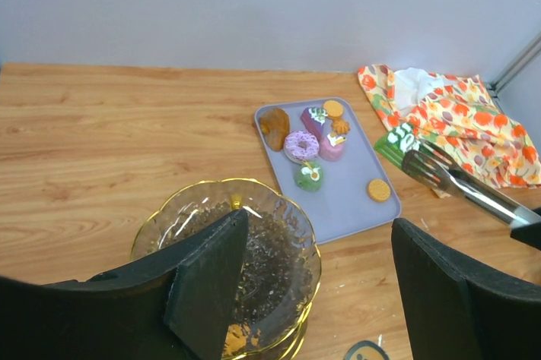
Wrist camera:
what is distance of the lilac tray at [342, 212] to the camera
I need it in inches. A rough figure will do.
24

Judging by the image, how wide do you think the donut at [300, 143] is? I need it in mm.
67

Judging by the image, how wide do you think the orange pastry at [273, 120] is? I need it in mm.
55

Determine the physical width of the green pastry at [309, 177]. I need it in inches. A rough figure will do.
2

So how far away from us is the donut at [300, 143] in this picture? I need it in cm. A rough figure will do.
64

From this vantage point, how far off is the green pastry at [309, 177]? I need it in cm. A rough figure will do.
59

